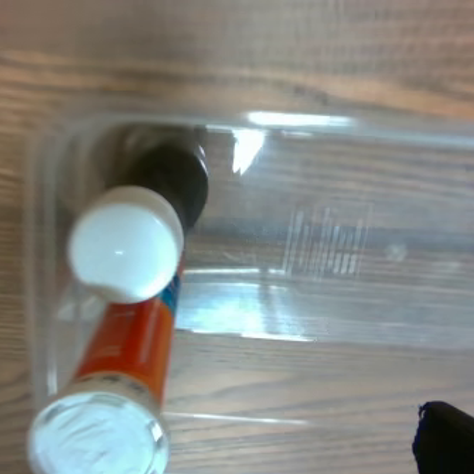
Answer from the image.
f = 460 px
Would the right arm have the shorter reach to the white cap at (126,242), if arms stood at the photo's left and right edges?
no
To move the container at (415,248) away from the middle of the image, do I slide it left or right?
right
